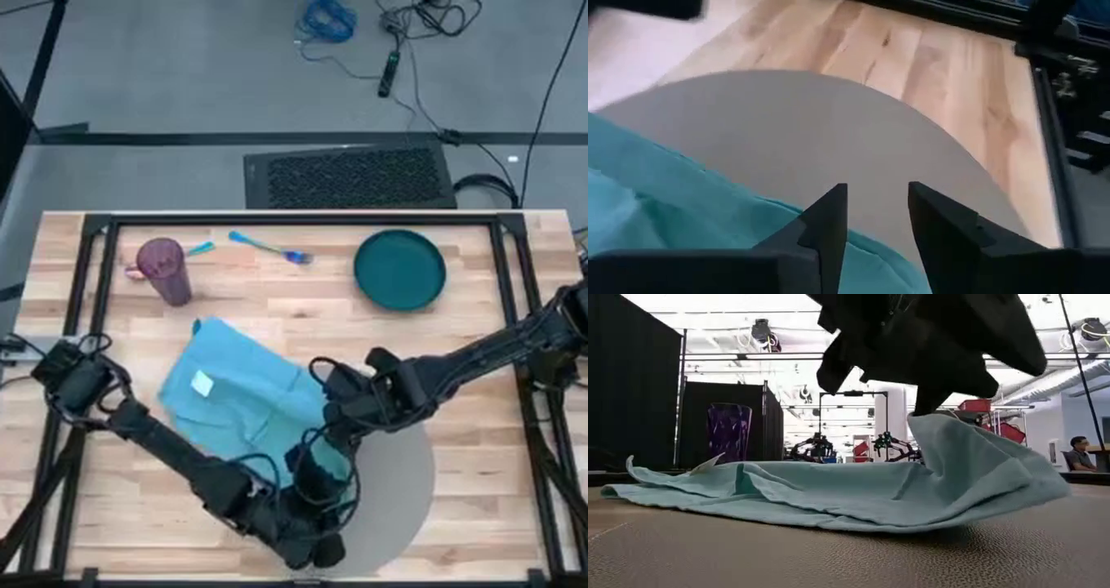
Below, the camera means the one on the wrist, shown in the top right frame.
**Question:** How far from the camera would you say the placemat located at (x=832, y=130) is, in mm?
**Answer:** 232 mm

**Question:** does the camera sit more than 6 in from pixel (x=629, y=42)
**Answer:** yes

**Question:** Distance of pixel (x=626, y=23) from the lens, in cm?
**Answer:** 29.8 cm

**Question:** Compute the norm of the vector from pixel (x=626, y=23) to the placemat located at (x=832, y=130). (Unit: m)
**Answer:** 0.278 m

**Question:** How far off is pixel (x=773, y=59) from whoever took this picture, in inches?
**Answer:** 11.2 in

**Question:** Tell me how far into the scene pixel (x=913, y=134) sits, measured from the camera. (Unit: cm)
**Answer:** 24.1 cm

